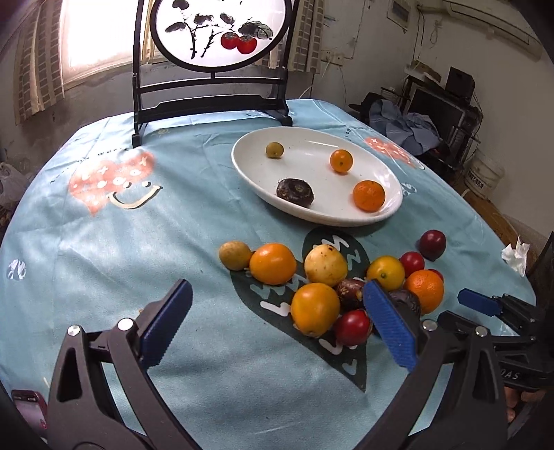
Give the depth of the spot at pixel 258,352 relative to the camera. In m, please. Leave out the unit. 0.136
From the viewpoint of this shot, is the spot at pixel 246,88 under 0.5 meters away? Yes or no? No.
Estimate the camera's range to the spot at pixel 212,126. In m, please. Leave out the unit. 0.404
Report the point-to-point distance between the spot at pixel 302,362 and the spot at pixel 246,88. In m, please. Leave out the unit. 1.159
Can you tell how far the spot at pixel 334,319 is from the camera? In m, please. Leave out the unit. 0.144
